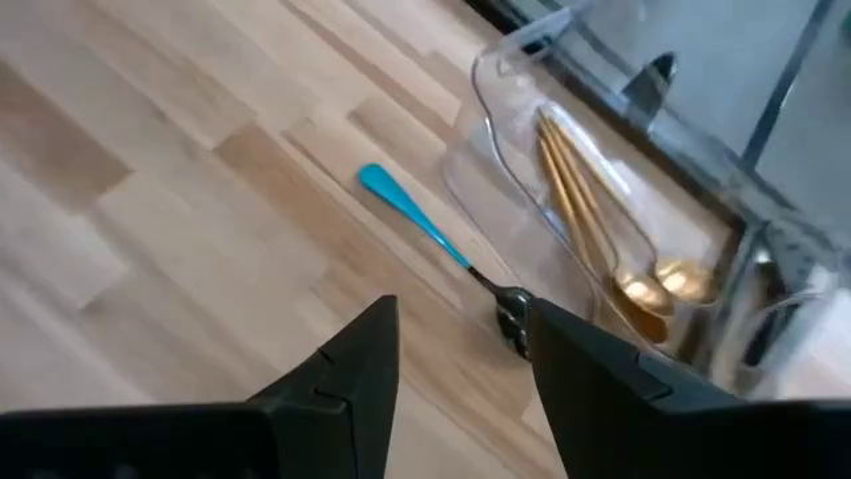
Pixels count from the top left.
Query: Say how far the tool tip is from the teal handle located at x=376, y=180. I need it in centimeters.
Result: 23.4
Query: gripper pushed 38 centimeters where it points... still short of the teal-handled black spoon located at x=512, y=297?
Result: no
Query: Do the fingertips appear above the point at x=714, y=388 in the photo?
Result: yes
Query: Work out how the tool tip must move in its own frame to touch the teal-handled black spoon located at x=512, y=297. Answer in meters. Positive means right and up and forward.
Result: 0.048, -0.099, 0.191
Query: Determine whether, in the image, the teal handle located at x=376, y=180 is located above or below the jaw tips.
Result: above
